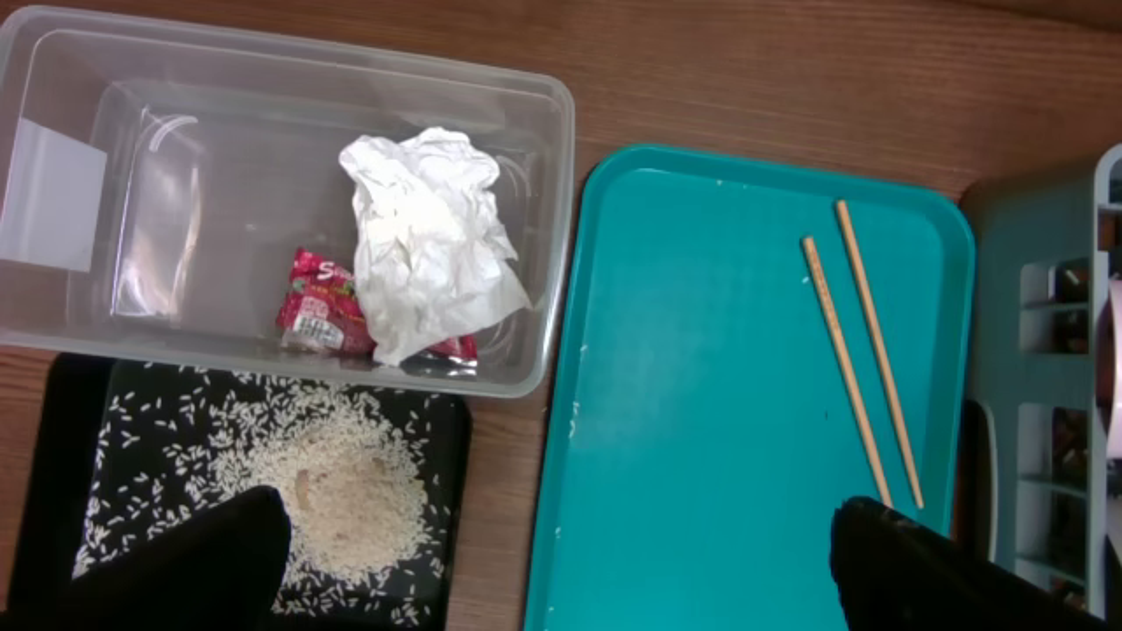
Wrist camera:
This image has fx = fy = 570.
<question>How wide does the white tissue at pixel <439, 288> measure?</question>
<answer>98 mm</answer>
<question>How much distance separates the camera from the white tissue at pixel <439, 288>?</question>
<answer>375 mm</answer>
